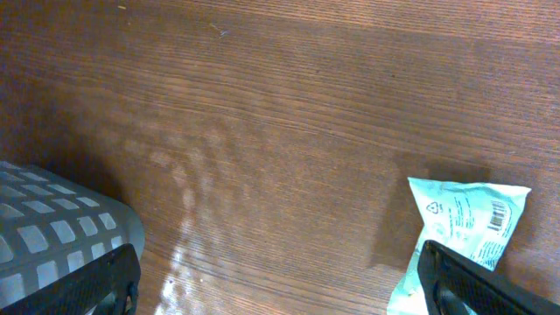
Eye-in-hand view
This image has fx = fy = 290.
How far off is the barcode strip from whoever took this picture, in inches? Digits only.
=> 8.2
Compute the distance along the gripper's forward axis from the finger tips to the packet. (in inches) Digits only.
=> 3.9
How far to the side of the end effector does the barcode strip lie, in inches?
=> 6.4 to the right
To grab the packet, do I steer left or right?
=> right
